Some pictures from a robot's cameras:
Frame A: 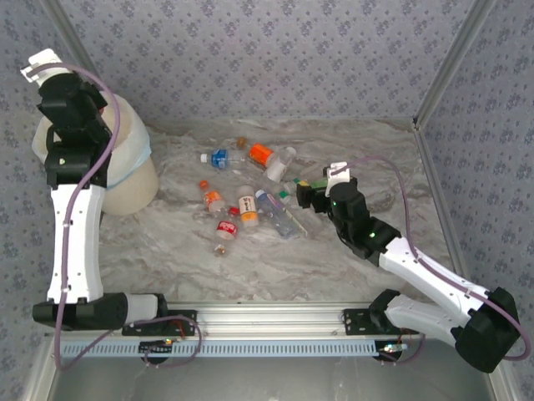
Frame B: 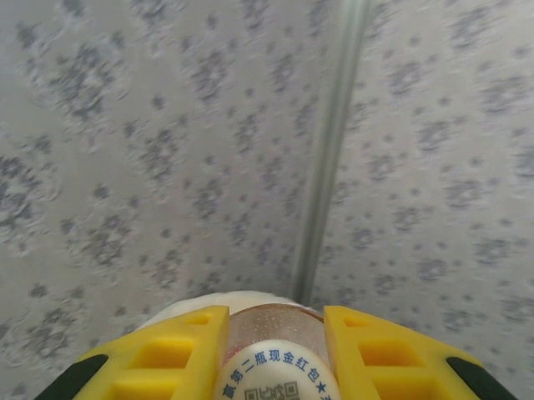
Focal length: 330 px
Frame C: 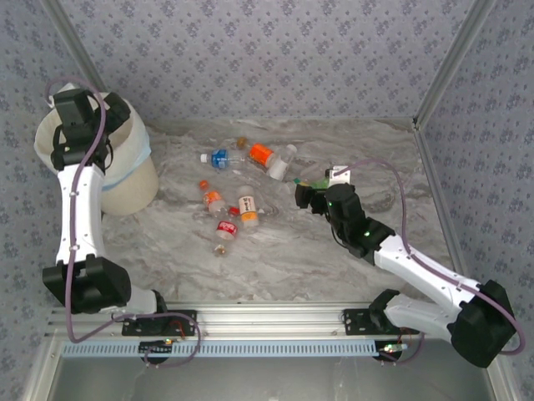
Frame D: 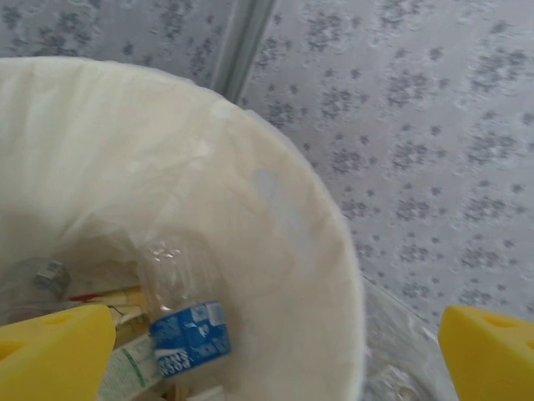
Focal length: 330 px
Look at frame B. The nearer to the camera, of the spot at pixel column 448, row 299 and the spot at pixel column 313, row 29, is the spot at pixel column 313, row 29.
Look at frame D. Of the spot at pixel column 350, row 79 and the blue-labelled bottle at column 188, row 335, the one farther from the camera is the spot at pixel column 350, row 79.
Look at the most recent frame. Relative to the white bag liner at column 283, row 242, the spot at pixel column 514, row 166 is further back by 117 millimetres.
